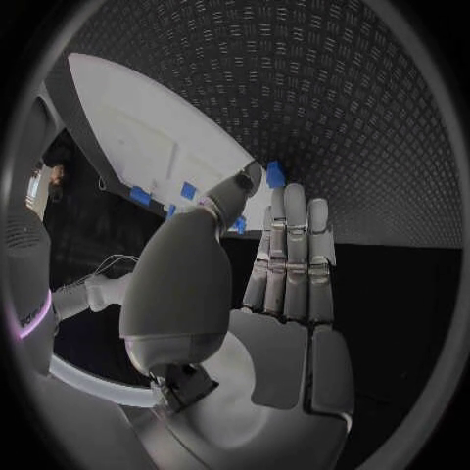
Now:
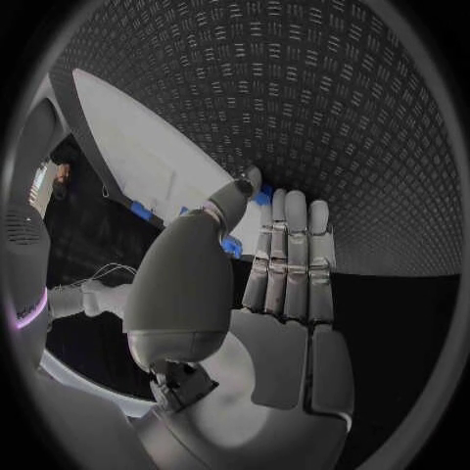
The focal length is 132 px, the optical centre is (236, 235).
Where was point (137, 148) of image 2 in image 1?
[136, 124]
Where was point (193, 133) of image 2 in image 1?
[197, 98]
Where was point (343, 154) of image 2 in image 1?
[349, 112]
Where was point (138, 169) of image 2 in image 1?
[137, 149]
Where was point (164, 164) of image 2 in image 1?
[166, 136]
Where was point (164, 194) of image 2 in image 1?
[165, 172]
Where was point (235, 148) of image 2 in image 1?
[241, 110]
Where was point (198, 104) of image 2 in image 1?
[204, 66]
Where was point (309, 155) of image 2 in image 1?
[317, 113]
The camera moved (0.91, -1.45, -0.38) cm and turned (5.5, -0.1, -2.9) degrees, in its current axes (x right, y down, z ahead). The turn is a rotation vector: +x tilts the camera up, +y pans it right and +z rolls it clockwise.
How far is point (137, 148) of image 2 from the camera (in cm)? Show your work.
In image 1: (136, 124)
Lens distortion: too large to triangulate
Depth by eye ≈ 12.1 cm
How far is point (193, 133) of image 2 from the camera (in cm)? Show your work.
In image 1: (197, 98)
Lens distortion: too large to triangulate
Depth by eye ≈ 9.7 cm
